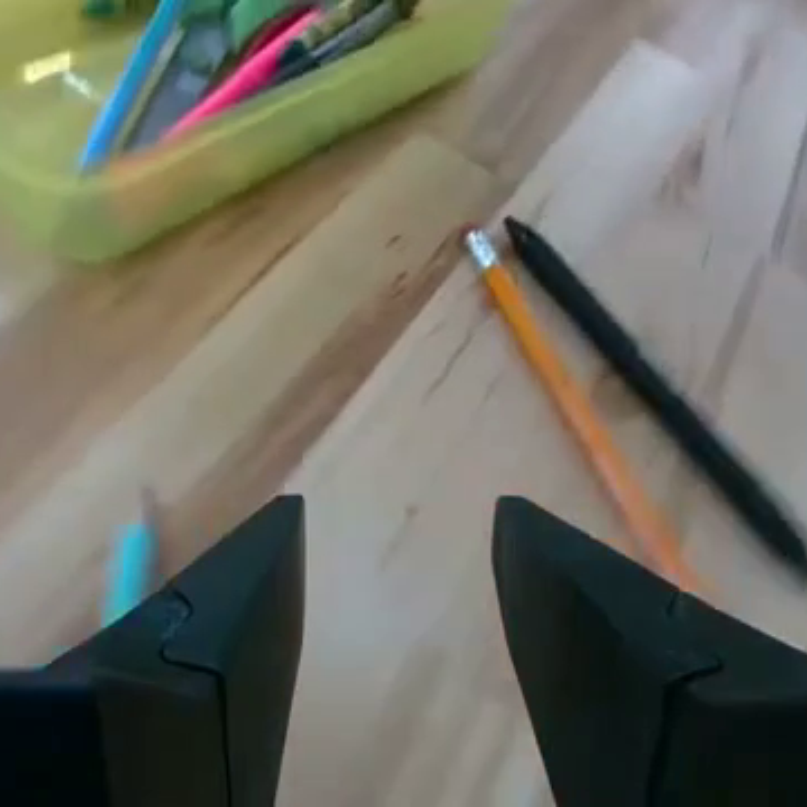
Would a gripper entering from the left border of the photo reach the orange pencil at <586, 415> sooner than one entering from the right border?
=> no
Which way, left or right, should you tell someone standing in front of the camera and facing it to turn so the black pen at <664, 404> is straight ahead?
=> left
